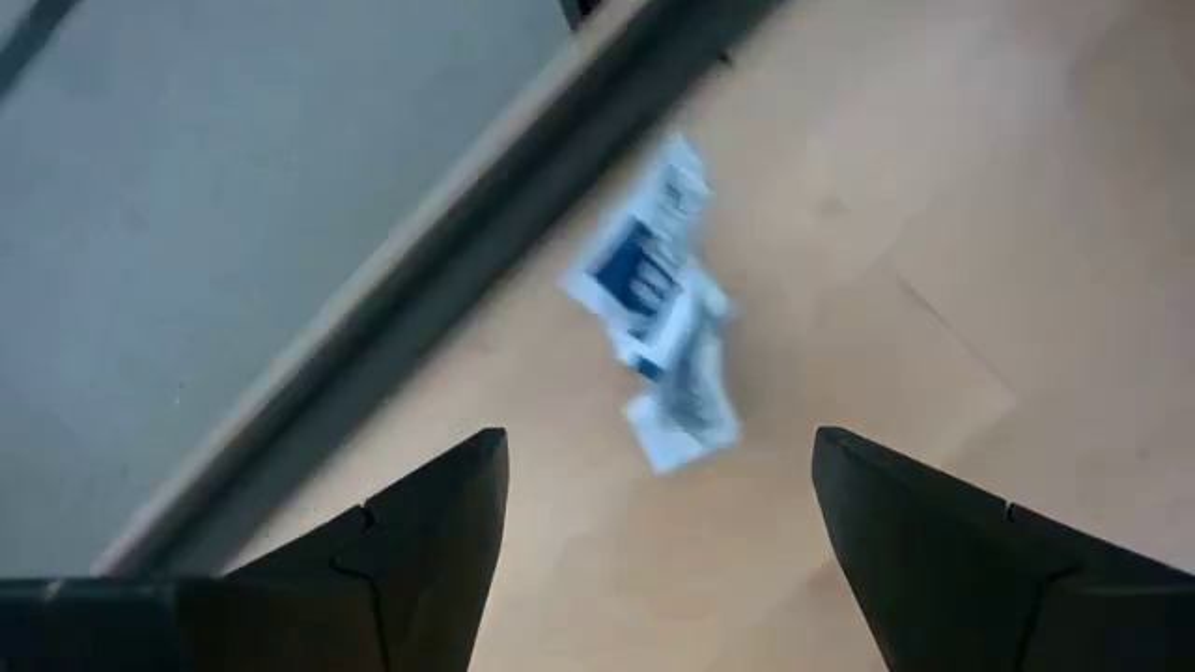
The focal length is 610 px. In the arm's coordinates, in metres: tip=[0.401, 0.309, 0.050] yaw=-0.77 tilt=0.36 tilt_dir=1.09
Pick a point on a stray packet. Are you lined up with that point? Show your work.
Stray packet: pixel (663, 308)
Where the gripper would land: (661, 419)
Offset right in the picture: about 0.000 m
Offset up in the picture: about 0.027 m
Picture right, in the arm's axes = (cos(yaw), sin(yaw)) = (cos(-0.77), sin(-0.77)) = (0.718, -0.696)
Picture up, in the arm's axes = (-sin(yaw), cos(yaw)) = (0.696, 0.718)
Move = offset right * picture right + offset up * picture up = 0.000 * (0.718, -0.696) + 0.027 * (0.696, 0.718) = (0.019, 0.019) m
Goal = tip + move = (0.401, 0.309) + (0.019, 0.019) = (0.420, 0.328) m
Length of the move = sqrt(0.019^2 + 0.019^2) = 0.027 m
Lined up (within 0.02 m)? 0.027 >= 0.02, so no
